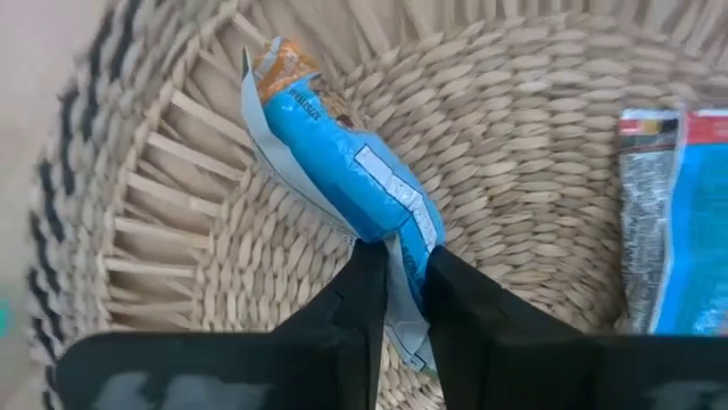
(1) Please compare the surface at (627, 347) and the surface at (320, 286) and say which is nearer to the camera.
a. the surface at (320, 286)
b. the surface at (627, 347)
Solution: b.
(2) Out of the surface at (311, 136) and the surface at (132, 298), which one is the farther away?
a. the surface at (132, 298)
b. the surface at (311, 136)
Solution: a.
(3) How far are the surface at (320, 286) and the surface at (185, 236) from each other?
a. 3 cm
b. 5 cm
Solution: b.
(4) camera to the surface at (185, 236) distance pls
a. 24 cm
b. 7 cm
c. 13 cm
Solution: c.
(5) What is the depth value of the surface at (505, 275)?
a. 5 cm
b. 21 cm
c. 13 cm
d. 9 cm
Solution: c.
